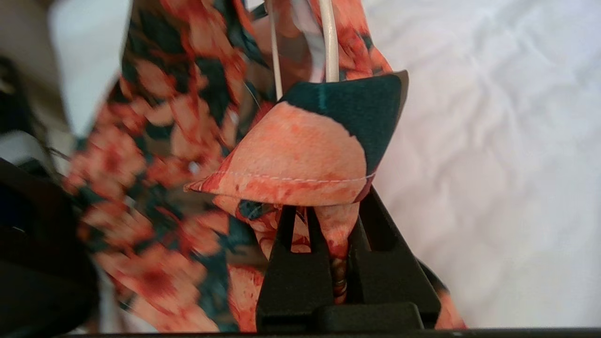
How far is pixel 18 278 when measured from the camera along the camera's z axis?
0.933 feet

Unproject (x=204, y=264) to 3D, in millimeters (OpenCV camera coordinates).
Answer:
(-114, 112, 356)

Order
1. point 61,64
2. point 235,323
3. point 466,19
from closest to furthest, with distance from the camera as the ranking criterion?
point 235,323, point 466,19, point 61,64

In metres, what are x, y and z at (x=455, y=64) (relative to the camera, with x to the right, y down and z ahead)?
(0.196, -0.133, 0.381)

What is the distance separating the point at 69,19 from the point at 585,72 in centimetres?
84.9

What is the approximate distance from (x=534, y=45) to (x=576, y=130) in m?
0.120

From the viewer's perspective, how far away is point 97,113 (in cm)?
47.4

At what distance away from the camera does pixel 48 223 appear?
36.8cm

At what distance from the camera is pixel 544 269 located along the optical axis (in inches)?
11.07

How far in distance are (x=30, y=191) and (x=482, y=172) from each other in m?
0.535

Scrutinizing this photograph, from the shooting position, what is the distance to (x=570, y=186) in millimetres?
301

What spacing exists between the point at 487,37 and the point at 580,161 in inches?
7.30

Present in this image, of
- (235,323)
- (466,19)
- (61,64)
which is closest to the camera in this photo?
(235,323)

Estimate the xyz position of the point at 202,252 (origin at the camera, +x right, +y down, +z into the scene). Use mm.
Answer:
(-118, 100, 362)

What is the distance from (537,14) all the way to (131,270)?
0.596 metres

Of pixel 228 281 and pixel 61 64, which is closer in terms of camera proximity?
pixel 228 281

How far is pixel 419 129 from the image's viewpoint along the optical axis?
361mm

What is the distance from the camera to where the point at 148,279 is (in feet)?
1.149

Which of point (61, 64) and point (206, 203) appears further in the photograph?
point (61, 64)

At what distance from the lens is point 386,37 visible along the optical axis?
41.4 cm

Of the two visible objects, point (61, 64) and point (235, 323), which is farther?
point (61, 64)

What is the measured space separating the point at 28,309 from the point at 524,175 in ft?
1.747

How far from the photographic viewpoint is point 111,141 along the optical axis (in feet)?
1.473
